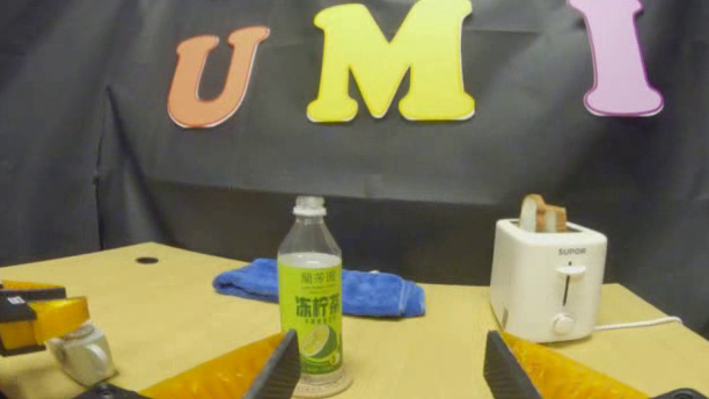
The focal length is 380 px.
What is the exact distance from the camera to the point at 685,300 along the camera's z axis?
0.473 metres

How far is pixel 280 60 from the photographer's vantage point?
0.838 metres

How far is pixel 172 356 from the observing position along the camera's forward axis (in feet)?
1.231

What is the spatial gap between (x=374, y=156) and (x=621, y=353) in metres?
0.583

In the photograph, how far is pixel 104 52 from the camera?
1.042 m

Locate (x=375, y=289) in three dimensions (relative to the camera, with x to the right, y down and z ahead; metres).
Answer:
(0.033, 0.173, 0.614)

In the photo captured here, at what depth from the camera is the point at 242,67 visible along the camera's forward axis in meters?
0.879

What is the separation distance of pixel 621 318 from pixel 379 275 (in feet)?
1.426

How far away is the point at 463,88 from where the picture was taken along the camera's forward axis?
0.664 m

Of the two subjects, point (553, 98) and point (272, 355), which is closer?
point (272, 355)

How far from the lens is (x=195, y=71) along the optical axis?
0.948 metres

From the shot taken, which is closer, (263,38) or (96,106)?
(263,38)

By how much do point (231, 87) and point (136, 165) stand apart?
450 mm

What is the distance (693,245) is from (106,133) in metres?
1.665

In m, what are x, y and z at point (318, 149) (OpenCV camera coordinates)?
(-0.079, -0.120, 0.780)

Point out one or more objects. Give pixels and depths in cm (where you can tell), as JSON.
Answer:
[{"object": "pot", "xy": [83, 354]}, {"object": "toaster", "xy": [548, 277], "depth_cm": 39.0}]

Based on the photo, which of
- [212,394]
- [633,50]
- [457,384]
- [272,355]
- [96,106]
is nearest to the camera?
[212,394]

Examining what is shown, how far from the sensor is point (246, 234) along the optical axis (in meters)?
0.850
